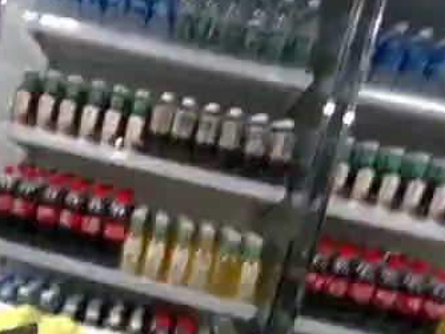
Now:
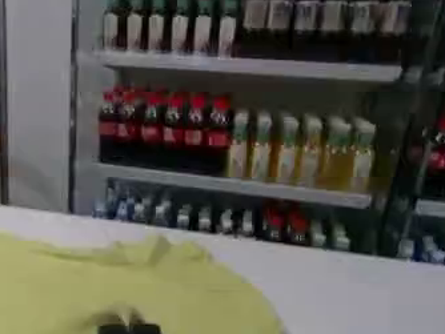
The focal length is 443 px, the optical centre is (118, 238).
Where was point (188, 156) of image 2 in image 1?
[82, 243]
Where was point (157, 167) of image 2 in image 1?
[49, 249]
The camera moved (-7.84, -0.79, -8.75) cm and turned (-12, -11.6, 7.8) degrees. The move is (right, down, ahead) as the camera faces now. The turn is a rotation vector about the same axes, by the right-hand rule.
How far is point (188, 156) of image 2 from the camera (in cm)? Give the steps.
In image 1: (82, 243)
Lens distortion: small
With the camera's turn undone = (82, 243) rotated by (12, 11.6, -7.8) degrees = (167, 148)
Shift in x = 167 − 188 = -21 px
Pixels from centre = 167 − 118 = 49 px
Depth = (focal length × move right − pixels from centre × move ahead) ÷ shift = (443 × (-7.84) − 49 × (-8.75)) ÷ (-21) = (-3473.12 − (-428.75)) ÷ (-21) = -3044.37 ÷ (-21) = 145.0 cm
